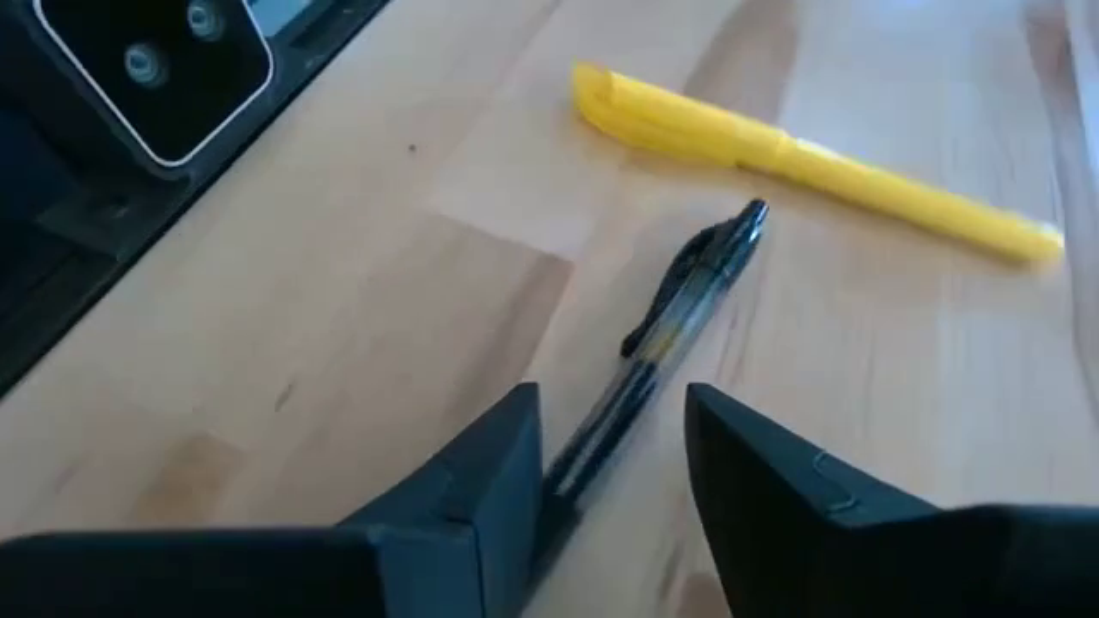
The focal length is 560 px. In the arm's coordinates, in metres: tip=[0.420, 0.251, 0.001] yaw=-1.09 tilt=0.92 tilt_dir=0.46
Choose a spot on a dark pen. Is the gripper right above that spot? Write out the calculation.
Dark pen: pixel (689, 294)
Spot straight below the gripper: (611, 413)
Offset right in the image ≈ 0.019 m
Offset up in the image ≈ 0.028 m
Image right, in the arm's axes = (cos(yaw), sin(yaw)) = (cos(-1.09), sin(-1.09)) = (0.462, -0.887)
Image up, in the arm's axes = (-sin(yaw), cos(yaw)) = (0.887, 0.462)
Move = offset right × image right + offset up × image up = 0.019 × (0.462, -0.887) + 0.028 × (0.887, 0.462) = (0.034, -0.004) m
Target = tip + move = (0.420, 0.251) + (0.034, -0.004) = (0.454, 0.247) m
Distance to move = √(0.034² + (-0.004)²) = 0.034 m
Lined up (within 0.02 m)? 0.034 ≥ 0.02, so no
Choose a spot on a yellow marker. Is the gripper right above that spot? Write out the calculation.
Yellow marker: pixel (807, 158)
Spot straight below the gripper: (611, 413)
Offset right in the image ≈ 0.056 m
Offset up in the image ≈ 0.071 m
Image right, in the arm's axes = (cos(yaw), sin(yaw)) = (cos(-1.09), sin(-1.09)) = (0.462, -0.887)
Image up, in the arm's axes = (-sin(yaw), cos(yaw)) = (0.887, 0.462)
Move = offset right × image right + offset up × image up = 0.056 × (0.462, -0.887) + 0.071 × (0.887, 0.462) = (0.089, -0.017) m
Target = tip + move = (0.420, 0.251) + (0.089, -0.017) = (0.509, 0.234) m
Distance to move = √(0.089² + (-0.017)²) = 0.091 m
Lined up (within 0.02 m)? 0.091 ≥ 0.02, so no
